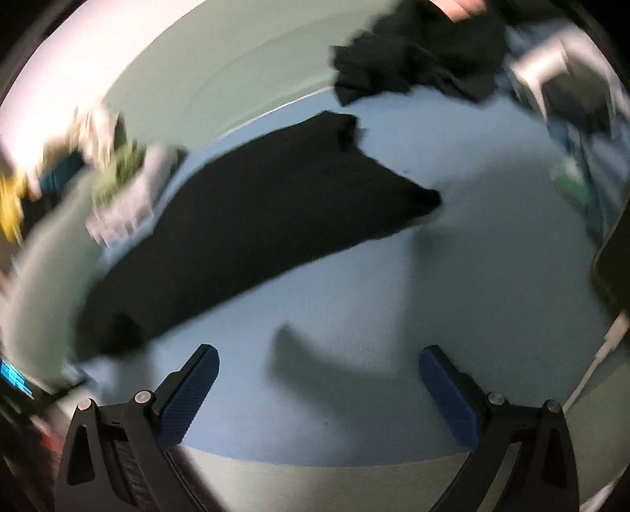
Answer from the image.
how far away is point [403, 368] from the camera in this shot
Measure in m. approximately 0.110 m
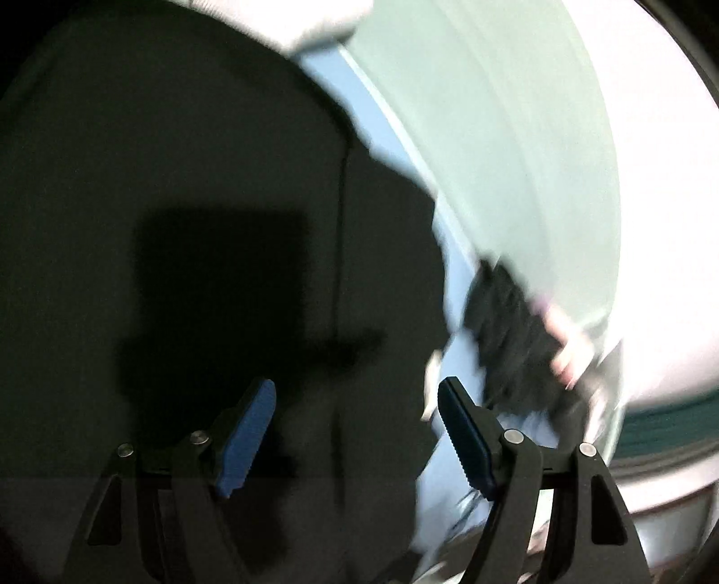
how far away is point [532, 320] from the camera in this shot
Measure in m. approximately 0.376 m
